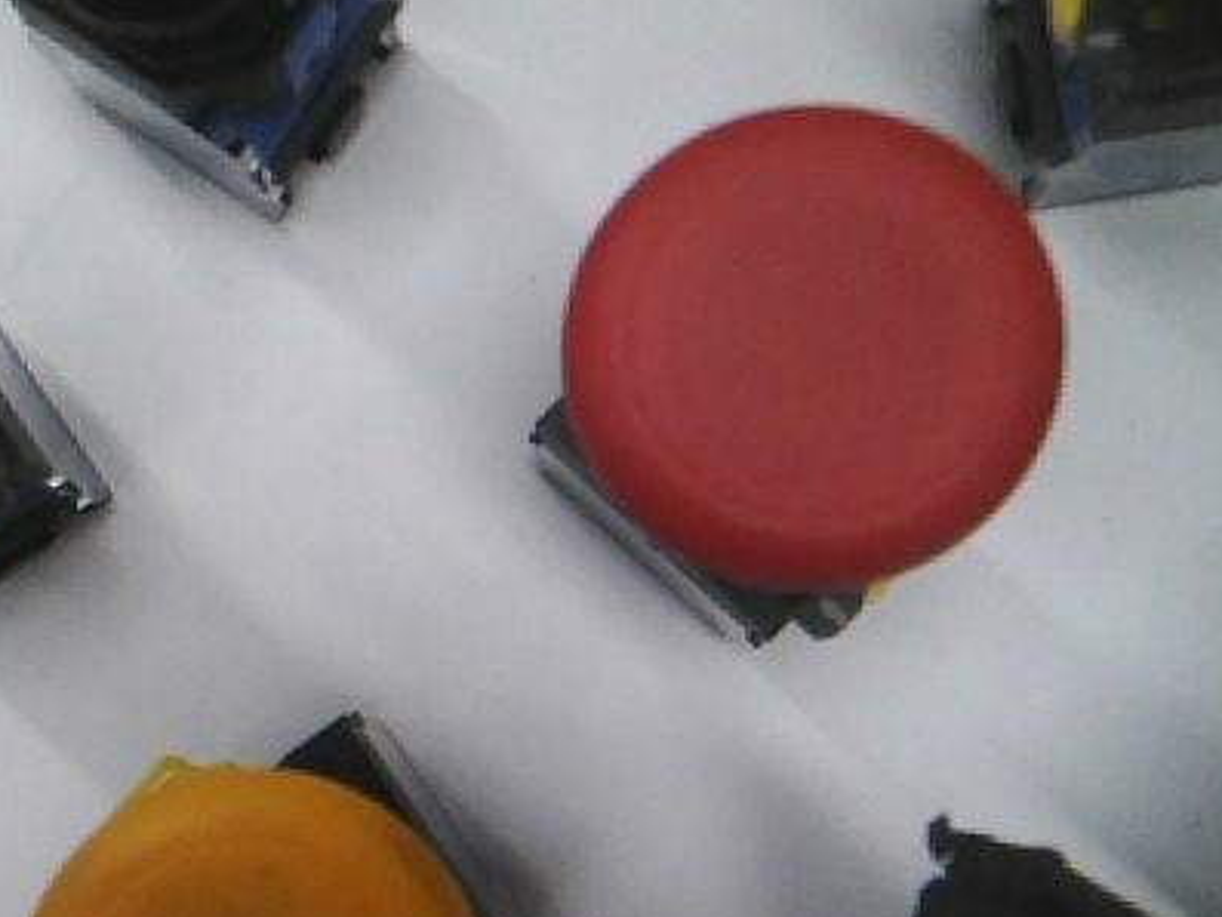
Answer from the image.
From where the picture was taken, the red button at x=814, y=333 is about 4.6 inches away.
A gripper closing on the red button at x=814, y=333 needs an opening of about 1.5 inches.
